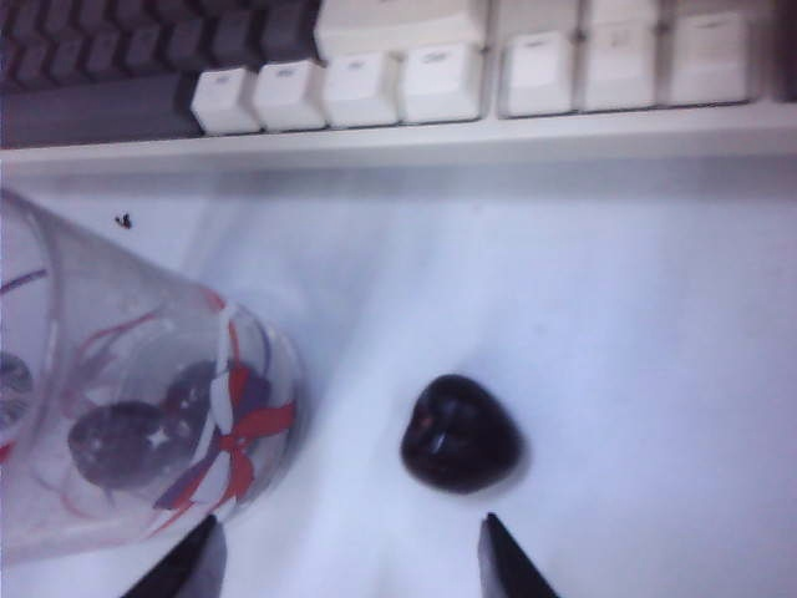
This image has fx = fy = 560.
Should the jaws be shifted right to match up with the dark cherry at [461, 445]?
[A] No
[B] Yes
=> [B]
Ignoring left-right and up-down, how far ahead of the fingers along the tool axis is the dark cherry at [461, 445]?
[A] 0.039 m
[B] 0.024 m
[C] 0.015 m
[D] 0.063 m
=> [A]
